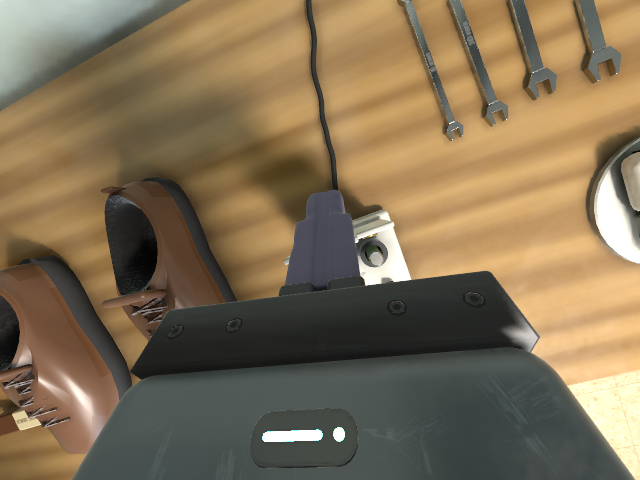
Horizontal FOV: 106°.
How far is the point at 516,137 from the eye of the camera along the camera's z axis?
25.9 cm

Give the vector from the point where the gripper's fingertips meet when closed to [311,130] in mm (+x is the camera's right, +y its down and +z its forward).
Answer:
(-15, -110, 132)

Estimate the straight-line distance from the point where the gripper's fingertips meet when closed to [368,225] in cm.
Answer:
5.4

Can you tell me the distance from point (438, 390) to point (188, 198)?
1.117 feet

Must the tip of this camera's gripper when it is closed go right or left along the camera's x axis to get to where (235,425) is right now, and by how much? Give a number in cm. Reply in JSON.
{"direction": "left", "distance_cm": 2.1}

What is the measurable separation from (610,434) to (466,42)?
1856mm

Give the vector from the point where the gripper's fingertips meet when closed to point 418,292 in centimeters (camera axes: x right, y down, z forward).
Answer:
(2.0, 3.1, -9.0)

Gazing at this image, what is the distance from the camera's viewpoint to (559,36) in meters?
0.243

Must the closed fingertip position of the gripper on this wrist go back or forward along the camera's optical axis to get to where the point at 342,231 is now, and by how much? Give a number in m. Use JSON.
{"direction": "back", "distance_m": 0.046}

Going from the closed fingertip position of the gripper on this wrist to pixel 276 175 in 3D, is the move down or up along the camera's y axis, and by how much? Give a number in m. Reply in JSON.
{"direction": "up", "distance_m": 0.061}

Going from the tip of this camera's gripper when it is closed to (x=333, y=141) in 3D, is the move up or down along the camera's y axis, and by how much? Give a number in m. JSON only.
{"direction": "up", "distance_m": 0.097}

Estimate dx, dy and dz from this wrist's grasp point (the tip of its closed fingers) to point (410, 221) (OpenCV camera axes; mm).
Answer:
(100, -4, 130)

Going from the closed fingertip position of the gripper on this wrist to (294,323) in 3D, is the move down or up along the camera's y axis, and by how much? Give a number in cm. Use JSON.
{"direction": "down", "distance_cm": 3.9}

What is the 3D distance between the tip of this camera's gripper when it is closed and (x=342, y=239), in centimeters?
5.3

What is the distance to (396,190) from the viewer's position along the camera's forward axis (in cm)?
28.0

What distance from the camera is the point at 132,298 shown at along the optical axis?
0.728 feet

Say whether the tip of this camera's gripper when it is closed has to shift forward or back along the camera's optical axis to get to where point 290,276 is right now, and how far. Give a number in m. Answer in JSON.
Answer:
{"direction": "back", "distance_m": 0.062}

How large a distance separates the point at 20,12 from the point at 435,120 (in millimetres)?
458

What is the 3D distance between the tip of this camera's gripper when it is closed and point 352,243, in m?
0.057

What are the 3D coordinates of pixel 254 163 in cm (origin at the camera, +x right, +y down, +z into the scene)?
(-8.0, -9.4, 29.7)
